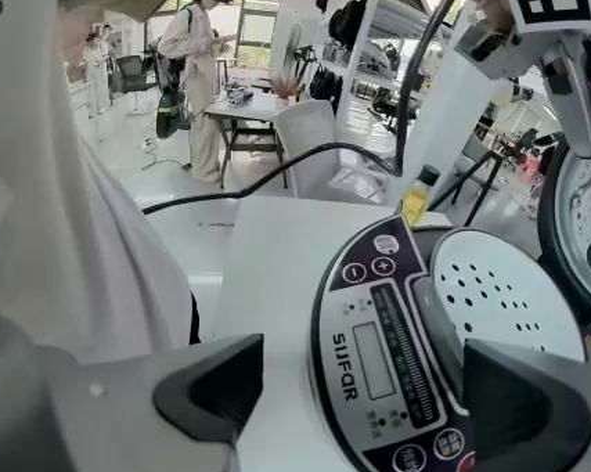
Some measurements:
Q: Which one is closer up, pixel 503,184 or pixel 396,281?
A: pixel 396,281
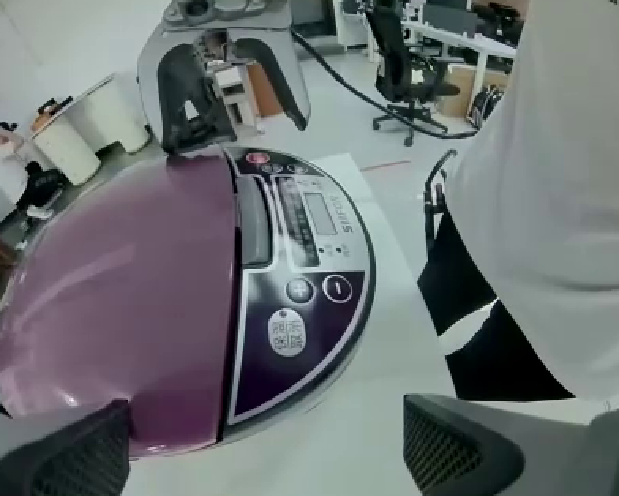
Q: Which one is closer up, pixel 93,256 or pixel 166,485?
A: pixel 93,256
